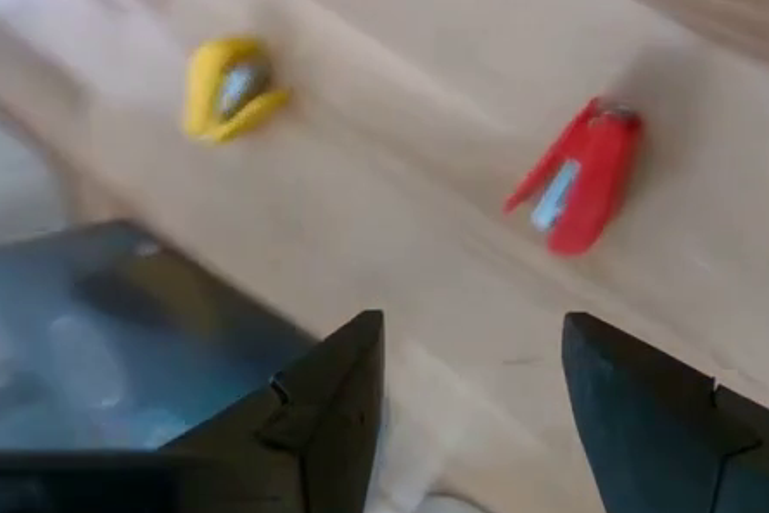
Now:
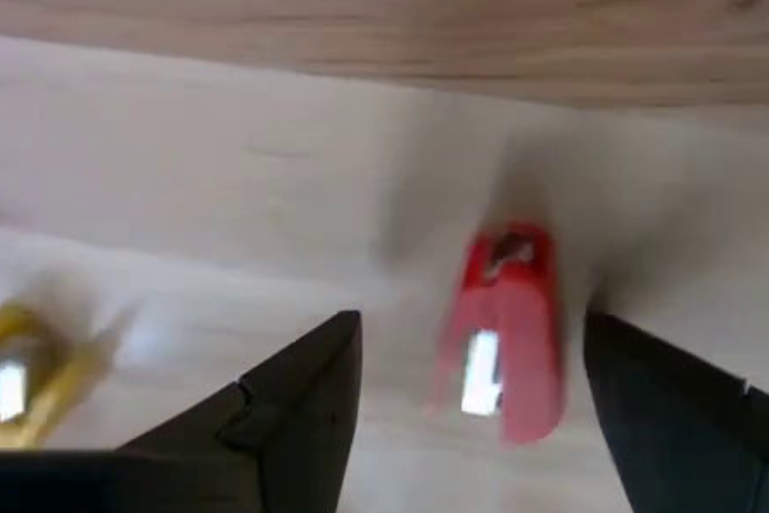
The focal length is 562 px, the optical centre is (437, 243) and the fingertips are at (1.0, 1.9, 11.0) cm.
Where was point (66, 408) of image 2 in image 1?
[255, 123]
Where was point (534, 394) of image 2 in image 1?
[583, 222]
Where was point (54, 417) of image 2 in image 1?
[248, 123]
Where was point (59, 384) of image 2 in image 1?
[260, 103]
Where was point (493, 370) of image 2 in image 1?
[561, 196]
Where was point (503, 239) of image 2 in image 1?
[610, 111]
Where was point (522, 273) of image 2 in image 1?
[615, 132]
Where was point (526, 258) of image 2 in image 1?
[622, 123]
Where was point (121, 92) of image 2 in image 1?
out of view
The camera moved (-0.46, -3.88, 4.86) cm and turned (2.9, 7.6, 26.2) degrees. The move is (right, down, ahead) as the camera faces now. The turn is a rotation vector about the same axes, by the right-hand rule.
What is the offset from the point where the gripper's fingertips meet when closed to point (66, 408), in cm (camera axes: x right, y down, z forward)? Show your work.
Match in image 1: (255, 123)
Lens distortion: small
Corrected for the turn = (255, 123) rotated by (-2.9, -7.6, -26.2) degrees = (142, 260)
Shift in y = 260 - 408 = -148 px
Pixels from centre = 260 - 243 = 17 px
Depth = (focal length · move down - pixels from centre · move ahead) / shift = (562 · (-3.88) - 17 · 4.86) / (-148) = (-2180.56 - 82.62) / (-148) = -2263.18 / (-148) = 15.3 cm
Right of the camera = (x - centre x) · depth / focal length = (66 - 437) · 15.3 / 562 = -10.1 cm
Down from the camera = (y - centre y) · depth / focal length = (408 - 243) · 15.3 / 562 = 4.5 cm
Offset = (right, down, depth) - fingertips = (-10.1, 4.5, 15.3) - (1.0, 1.9, 11.0) = (-11.1, 2.6, 4.3) cm
Between the fingers? no
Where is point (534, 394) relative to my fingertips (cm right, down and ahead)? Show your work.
Match in image 1: (583, 222)
Lens distortion: small
Corrected for the turn = (583, 222) rotated by (-2.9, -7.6, -26.2) degrees = (491, 206)
Shift in y = 206 - 394 = -188 px
Pixels from centre = 206 - 243 = -37 px
Depth = (focal length · move down - pixels from centre · move ahead) / shift = (562 · (-3.88) - (-37) · 4.86) / (-188) = (-2180.56 - (-179.82)) / (-188) = -2000.74 / (-188) = 10.6 cm
Right of the camera = (x - centre x) · depth / focal length = (534 - 437) · 10.6 / 562 = 1.8 cm
Down from the camera = (y - centre y) · depth / focal length = (394 - 243) · 10.6 / 562 = 2.8 cm
Offset = (right, down, depth) - fingertips = (1.8, 2.8, 10.6) - (1.0, 1.9, 11.0) = (0.8, 0.9, -0.4) cm
Between the fingers? yes
